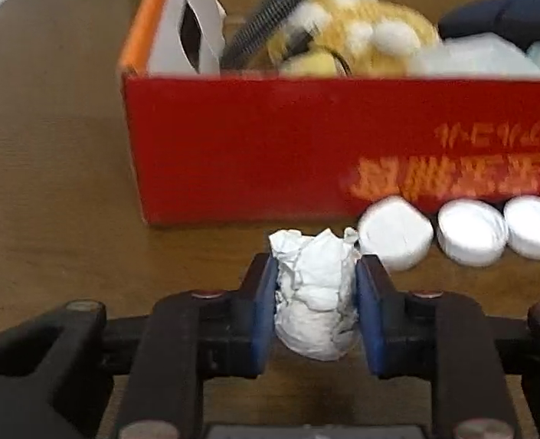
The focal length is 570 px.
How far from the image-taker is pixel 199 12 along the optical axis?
13.26 inches

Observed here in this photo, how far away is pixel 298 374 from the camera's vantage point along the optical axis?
0.188 meters

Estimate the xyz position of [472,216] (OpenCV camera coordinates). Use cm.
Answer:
(8.4, 0.0, 23.1)

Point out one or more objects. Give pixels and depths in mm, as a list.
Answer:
- crumpled white paper wad [316,297]: 144 mm
- long red cardboard box [446,144]: 217 mm

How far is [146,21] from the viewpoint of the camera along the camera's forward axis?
0.230 metres

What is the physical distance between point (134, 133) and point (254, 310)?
12.1cm

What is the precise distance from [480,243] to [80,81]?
0.259 metres

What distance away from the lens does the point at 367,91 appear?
198 millimetres

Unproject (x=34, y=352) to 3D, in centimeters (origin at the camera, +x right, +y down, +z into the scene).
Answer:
(-3.9, 2.3, 8.8)

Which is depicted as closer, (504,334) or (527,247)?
(504,334)

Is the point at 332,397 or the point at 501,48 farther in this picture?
the point at 501,48

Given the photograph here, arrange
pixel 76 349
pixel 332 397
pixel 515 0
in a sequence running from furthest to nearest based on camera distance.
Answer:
pixel 515 0 > pixel 332 397 > pixel 76 349

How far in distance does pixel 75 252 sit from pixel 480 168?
172mm

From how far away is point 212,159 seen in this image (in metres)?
0.216

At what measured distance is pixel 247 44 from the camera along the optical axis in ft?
0.993

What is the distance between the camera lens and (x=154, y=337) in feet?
0.289

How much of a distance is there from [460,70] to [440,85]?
0.084m

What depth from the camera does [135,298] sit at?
0.213 m
